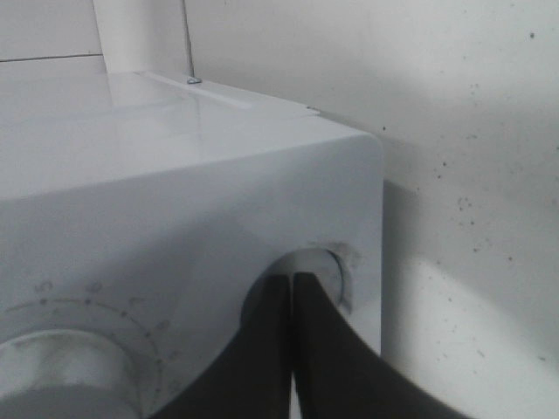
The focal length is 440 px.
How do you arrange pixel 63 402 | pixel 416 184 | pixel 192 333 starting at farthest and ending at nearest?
1. pixel 416 184
2. pixel 192 333
3. pixel 63 402

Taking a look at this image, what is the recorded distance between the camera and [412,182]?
134 millimetres

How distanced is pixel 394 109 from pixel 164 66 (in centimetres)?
32.1

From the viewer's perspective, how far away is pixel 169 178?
0.098 meters

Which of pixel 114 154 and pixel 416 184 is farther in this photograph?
pixel 416 184

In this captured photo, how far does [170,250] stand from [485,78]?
8.5 cm

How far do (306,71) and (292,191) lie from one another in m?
0.088

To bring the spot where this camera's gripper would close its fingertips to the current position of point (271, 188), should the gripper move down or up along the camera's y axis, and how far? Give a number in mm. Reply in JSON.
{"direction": "up", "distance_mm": 32}

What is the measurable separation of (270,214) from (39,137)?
0.075m

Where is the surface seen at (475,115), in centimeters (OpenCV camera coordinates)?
(4.9, -1.9, 11.0)

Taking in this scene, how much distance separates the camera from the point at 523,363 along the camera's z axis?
113 mm

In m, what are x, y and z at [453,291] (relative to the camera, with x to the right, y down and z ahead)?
(0.051, 0.029, 0.129)

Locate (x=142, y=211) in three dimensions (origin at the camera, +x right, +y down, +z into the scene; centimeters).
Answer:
(-3.0, 0.4, 9.6)

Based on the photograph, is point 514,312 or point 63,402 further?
point 514,312

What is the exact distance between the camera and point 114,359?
9.2cm

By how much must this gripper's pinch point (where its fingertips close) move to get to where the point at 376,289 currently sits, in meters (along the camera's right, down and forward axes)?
(0.029, -0.002, 0.013)

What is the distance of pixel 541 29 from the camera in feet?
0.301

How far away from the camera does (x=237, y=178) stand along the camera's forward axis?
0.344ft

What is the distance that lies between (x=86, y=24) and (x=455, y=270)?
769 millimetres

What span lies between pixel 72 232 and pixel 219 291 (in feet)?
0.118

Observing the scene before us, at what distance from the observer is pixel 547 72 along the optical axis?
0.302ft

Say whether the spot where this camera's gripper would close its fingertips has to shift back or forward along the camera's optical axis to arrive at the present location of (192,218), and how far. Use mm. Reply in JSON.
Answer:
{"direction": "back", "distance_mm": 20}

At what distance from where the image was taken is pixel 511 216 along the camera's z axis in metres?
0.106

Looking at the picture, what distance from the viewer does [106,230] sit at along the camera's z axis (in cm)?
9.3

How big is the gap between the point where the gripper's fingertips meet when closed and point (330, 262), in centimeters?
1.8

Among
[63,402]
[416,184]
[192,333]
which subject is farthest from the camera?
[416,184]

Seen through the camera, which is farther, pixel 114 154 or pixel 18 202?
pixel 114 154
